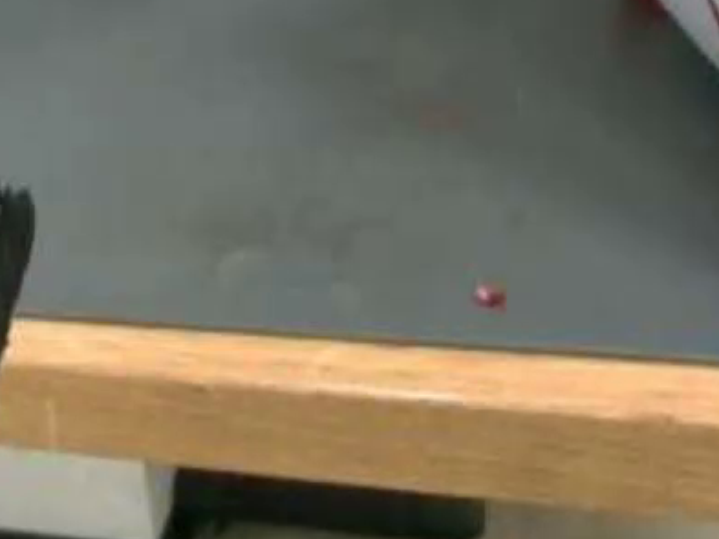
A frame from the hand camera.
Need to know if pixel 595,249 is further from the camera than pixel 712,364. (Y/N) Y
closer one? the tiny red crumb at pixel 487,296 / pixel 341,148 tiny red crumb at pixel 487,296
camera to pixel 90,304 distance pls
Answer in millimeters. Digits only. 273
What depth does the camera see pixel 196,37 at (millimeters)? Digits only. 432
Quick check: how far is pixel 90,304 from the tiny red crumb at pixel 487,296 (millimeters)? Digits only. 121
What is the distance between the camera and pixel 48,145 (millimeters)? Digits only. 351
Please report the distance between the lens and pixel 379,125. Answer in millimeters. Digits only. 350
